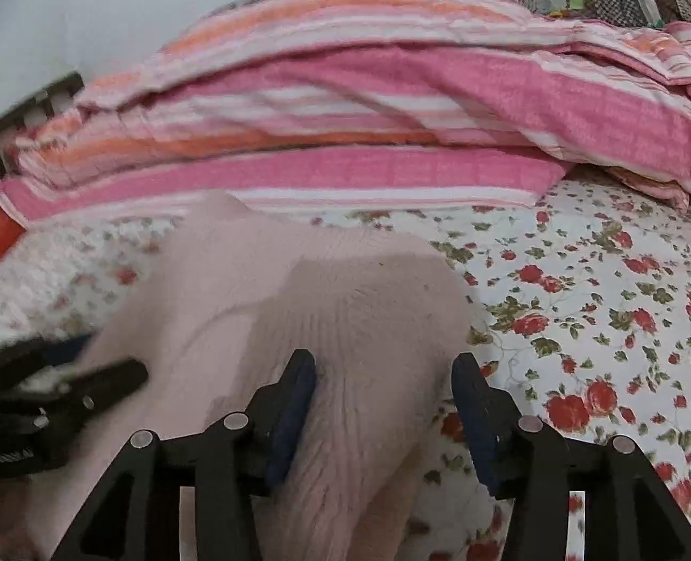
### Let me know the depth of pixel (394, 342).
4.8 inches

### Could you estimate how far pixel (339, 164) is from the camera?
12.8 inches

### From where the camera stands, is pixel (180, 209) or pixel (115, 184) closer?
pixel (180, 209)

### What depth does the camera see pixel (287, 127) at?
13.1 inches

### Check: pixel (559, 328) nearer than 4 inches to camera? Return a boolean.
false

